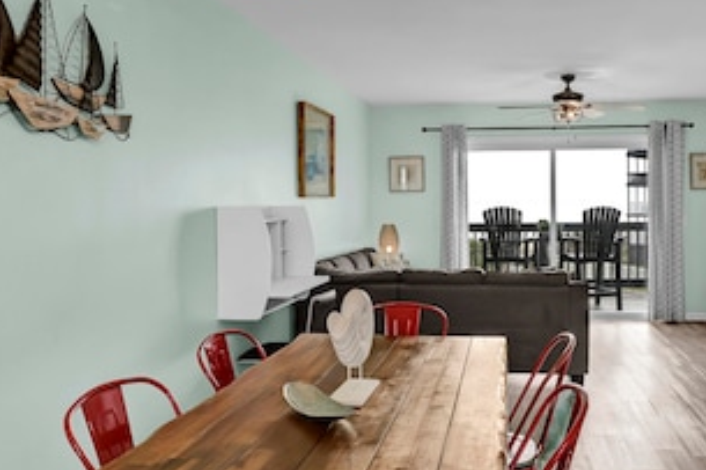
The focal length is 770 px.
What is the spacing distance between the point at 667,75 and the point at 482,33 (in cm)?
236

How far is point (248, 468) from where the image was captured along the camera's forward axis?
1.67 meters

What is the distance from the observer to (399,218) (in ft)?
28.6

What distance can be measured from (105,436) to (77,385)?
33.4 inches

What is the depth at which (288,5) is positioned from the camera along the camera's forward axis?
170 inches

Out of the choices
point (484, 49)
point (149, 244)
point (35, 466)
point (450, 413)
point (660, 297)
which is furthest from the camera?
point (660, 297)

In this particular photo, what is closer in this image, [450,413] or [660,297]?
[450,413]

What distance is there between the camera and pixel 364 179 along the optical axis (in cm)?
842

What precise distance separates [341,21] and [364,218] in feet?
12.8

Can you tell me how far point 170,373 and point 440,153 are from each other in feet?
18.4

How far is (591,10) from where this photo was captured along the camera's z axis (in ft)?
13.9

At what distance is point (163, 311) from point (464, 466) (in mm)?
2119

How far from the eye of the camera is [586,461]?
3.70 meters

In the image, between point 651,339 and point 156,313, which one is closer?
point 156,313

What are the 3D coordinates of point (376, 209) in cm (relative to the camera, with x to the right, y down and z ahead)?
(29, -30, 874)

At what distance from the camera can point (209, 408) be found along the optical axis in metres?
2.16

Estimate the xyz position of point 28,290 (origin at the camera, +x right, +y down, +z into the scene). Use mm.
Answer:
(-1014, 172, 2563)

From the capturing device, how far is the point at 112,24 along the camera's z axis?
10.1ft

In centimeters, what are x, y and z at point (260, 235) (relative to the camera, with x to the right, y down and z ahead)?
(-44, 0, 382)

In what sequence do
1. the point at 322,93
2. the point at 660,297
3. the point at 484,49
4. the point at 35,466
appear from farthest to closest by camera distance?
the point at 660,297, the point at 322,93, the point at 484,49, the point at 35,466

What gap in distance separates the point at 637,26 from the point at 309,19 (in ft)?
6.64

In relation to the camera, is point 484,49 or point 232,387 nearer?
point 232,387

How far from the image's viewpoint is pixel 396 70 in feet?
20.6
